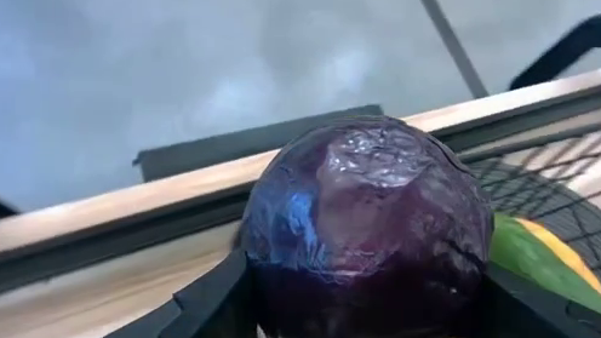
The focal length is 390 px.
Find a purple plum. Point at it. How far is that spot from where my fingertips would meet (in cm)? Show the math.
Where the fingertips would meet: at (365, 269), depth ≈ 11.0 cm
Purple plum: at (362, 241), depth ≈ 7.8 cm
Forward = object depth - fingertip depth = 7.8 - 11.0 = -3.2 cm
Right of the fingertips ≈ -0.3 cm
Down from the fingertips ≈ -1.1 cm
Total distance = √(forward² + right² + down²) = √((-3.2)² + (-0.3)² + (-1.1)²) = 3.4 cm
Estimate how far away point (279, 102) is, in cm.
131.5
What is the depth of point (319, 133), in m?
0.092
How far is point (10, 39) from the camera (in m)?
1.182
